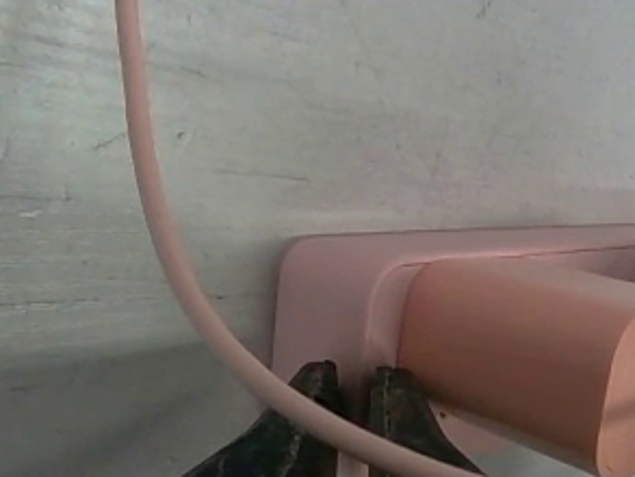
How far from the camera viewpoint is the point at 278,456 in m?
0.100

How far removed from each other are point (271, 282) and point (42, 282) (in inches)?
1.78

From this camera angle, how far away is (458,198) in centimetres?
19.7

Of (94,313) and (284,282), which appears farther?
(284,282)

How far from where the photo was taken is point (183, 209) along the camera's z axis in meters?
0.148

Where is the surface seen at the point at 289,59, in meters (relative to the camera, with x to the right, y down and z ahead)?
(-0.005, -0.032, 0.157)

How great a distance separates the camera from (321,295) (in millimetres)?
151

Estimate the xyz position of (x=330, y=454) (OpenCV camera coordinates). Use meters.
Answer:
(0.002, 0.030, 0.119)

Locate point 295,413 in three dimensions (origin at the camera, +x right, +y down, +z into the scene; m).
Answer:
(-0.003, 0.023, 0.111)

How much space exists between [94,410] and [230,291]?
0.105ft

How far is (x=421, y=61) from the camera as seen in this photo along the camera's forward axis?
0.180m

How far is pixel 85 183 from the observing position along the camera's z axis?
5.32 inches

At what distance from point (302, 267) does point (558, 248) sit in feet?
0.185

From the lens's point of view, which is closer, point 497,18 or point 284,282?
point 284,282

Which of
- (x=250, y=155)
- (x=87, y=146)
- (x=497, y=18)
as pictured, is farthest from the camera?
(x=497, y=18)

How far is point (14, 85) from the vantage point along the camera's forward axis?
125mm

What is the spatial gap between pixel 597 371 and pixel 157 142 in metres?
0.078

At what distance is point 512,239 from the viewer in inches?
6.83

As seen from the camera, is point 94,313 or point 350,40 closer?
point 94,313

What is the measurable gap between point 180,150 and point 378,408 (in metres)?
0.056

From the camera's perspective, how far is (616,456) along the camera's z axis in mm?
123

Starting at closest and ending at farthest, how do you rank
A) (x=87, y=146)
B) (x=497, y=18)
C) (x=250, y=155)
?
(x=87, y=146) → (x=250, y=155) → (x=497, y=18)
